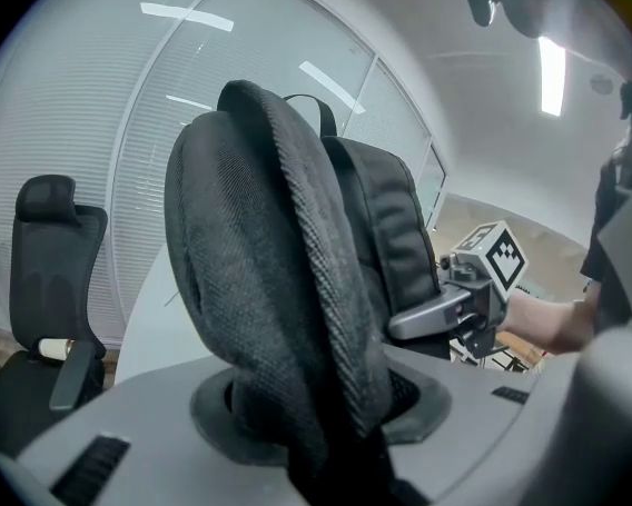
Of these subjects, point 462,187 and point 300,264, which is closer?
point 300,264

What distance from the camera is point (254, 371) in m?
0.06

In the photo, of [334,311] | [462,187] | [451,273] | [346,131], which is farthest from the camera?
[462,187]

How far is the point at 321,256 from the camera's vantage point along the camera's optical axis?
2.61 inches

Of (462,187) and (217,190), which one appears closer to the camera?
(217,190)

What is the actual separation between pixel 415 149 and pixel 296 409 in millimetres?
2046

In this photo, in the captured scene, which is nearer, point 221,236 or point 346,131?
point 221,236

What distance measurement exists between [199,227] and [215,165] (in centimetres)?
3.2

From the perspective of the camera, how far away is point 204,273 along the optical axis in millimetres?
66

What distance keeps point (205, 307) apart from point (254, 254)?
35 millimetres

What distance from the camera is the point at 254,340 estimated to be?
2.44 inches

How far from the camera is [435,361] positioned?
0.06 m

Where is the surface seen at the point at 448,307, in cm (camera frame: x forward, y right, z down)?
(13.7, 13.3, 5.3)

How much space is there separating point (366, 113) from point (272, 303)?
1.40m

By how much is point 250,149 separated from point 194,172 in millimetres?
31

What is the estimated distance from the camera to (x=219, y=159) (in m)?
0.07

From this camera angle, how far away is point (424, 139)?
145.0 cm

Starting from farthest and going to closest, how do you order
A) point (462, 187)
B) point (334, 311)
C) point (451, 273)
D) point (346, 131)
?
point (462, 187)
point (346, 131)
point (451, 273)
point (334, 311)

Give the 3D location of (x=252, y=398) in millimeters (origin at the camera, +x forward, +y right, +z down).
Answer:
(56, -28, 63)

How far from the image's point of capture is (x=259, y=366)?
5.9 centimetres

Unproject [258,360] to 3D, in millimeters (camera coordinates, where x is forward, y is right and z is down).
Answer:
(60, -24, 45)

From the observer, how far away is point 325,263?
67 millimetres
